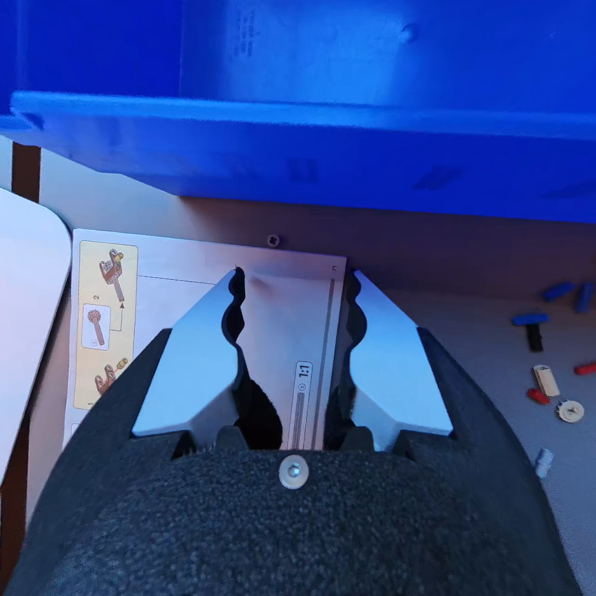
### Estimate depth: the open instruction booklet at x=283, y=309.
Close to 0.156 m.

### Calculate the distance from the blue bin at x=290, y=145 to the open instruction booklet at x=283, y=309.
The distance is about 0.103 m.

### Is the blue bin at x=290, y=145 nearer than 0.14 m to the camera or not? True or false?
true

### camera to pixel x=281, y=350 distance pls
Maybe 0.158 m.

